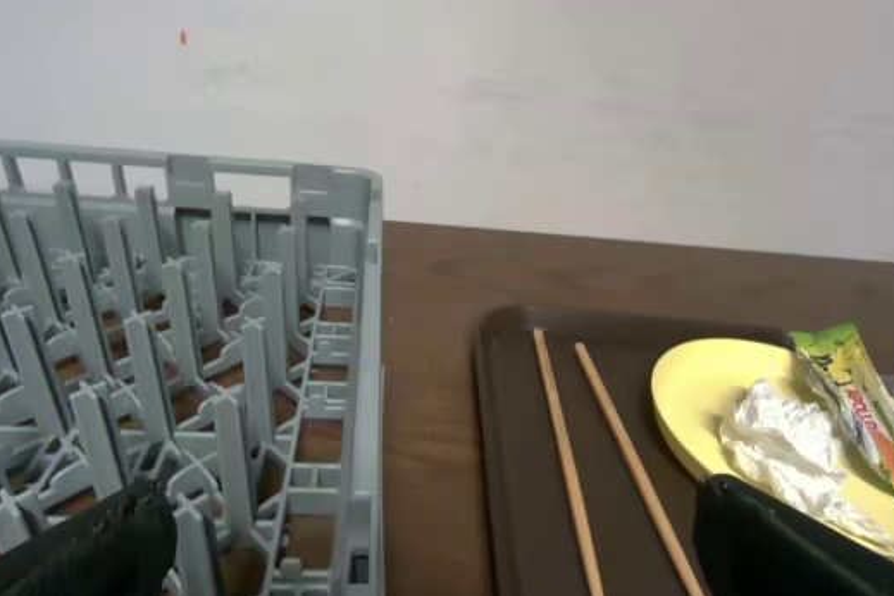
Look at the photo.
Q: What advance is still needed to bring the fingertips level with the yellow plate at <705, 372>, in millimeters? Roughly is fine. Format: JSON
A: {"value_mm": 274}
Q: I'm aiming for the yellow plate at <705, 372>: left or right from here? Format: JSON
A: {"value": "right"}
